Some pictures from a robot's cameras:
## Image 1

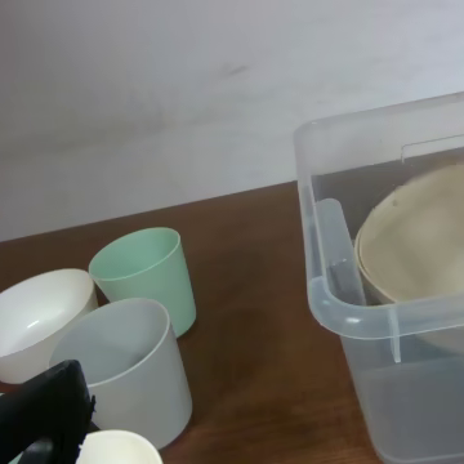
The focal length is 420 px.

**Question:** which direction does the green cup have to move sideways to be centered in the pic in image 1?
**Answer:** right

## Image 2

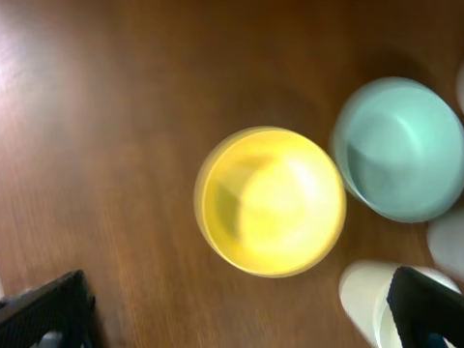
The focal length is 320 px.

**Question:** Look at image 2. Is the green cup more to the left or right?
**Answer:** right

